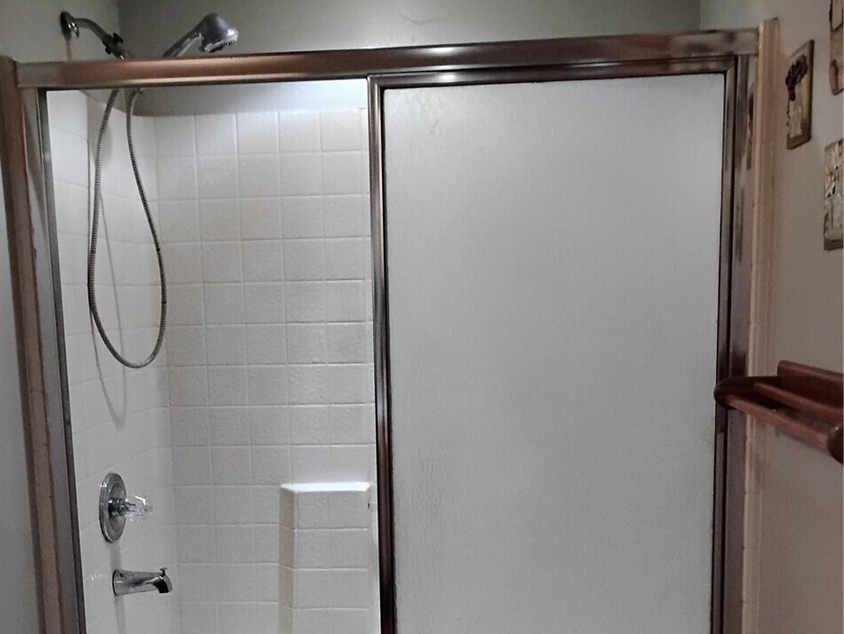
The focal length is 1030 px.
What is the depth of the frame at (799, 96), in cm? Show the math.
Edges: (799, 47), (797, 148)
Physical size: about 17.5 cm
Apparent size = sqrt((799 - 797)^2 + (148 - 47)^2) = 101 px
Distance from the camera = focal length * physical size / apparent size = 1030 * 17.5 / 101 = 178.5 cm
